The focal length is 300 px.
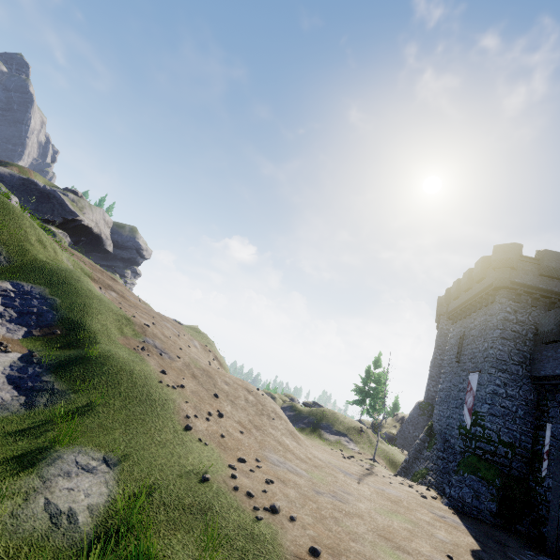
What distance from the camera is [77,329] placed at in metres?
14.9

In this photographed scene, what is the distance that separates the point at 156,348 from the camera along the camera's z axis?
17671mm

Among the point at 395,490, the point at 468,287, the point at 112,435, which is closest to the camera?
the point at 112,435

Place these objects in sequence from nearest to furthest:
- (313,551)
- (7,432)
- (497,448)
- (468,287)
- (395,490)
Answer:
1. (313,551)
2. (7,432)
3. (395,490)
4. (497,448)
5. (468,287)

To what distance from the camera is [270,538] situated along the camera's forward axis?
23.5 feet

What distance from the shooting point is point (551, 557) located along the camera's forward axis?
1386cm

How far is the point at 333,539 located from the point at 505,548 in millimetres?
10853

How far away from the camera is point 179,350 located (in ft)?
64.4

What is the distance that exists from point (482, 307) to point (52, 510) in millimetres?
26831

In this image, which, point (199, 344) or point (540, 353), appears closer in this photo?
point (540, 353)

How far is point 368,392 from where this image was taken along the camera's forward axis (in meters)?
44.2

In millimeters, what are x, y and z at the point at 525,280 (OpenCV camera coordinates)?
(16688, 65, 20396)

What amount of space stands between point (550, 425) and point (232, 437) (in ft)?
57.2

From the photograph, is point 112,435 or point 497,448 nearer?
point 112,435

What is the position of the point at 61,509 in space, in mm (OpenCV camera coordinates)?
(-4775, 5028, 6554)

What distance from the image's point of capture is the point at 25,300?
15.6 metres

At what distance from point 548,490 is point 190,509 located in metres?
18.7

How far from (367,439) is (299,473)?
1947 centimetres

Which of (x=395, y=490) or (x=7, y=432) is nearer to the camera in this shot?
(x=7, y=432)

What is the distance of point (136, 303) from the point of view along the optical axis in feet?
90.0

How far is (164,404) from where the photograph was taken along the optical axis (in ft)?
39.6

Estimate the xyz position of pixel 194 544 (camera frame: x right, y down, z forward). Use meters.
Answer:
(-1.88, 5.86, 6.63)

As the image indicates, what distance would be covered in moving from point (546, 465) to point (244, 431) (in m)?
16.2
